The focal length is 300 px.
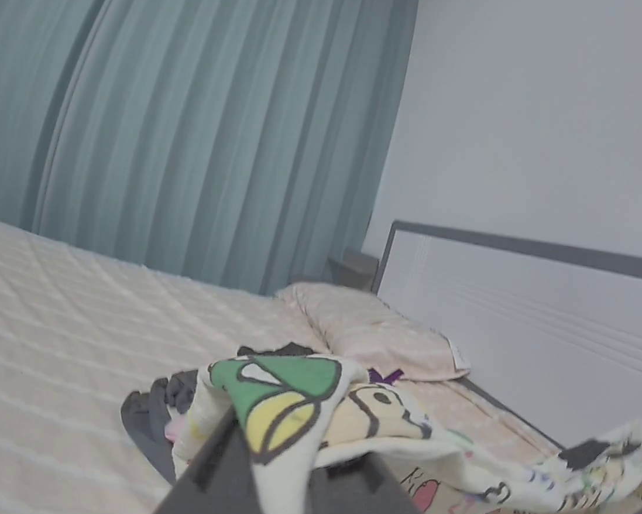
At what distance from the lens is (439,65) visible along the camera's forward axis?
1.31m

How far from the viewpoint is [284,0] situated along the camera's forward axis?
1.31 metres

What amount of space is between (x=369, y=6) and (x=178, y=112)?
4.280ft

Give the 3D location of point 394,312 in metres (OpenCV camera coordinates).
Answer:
(0.290, 0.220, 1.200)

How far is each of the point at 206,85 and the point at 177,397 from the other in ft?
4.65

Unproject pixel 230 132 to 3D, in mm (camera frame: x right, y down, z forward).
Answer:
(-445, -617, 1378)

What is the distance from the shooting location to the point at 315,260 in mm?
1708

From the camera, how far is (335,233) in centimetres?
171.6

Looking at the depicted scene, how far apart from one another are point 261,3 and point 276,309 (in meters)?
1.57

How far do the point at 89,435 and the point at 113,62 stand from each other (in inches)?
63.67

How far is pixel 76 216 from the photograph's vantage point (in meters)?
1.20

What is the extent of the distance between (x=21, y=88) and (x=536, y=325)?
91.42 inches

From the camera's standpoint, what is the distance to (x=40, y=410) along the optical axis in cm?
29.5

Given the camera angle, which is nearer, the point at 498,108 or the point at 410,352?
the point at 410,352

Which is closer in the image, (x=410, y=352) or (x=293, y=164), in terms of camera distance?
(x=410, y=352)

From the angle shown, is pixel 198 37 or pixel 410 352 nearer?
pixel 410 352

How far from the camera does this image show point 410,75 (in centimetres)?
155.7

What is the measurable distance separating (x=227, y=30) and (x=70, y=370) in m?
1.62

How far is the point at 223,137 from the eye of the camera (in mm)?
1371

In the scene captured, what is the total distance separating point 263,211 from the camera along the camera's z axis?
1.51 metres

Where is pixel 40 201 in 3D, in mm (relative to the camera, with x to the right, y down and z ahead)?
(-1382, -244, 1111)
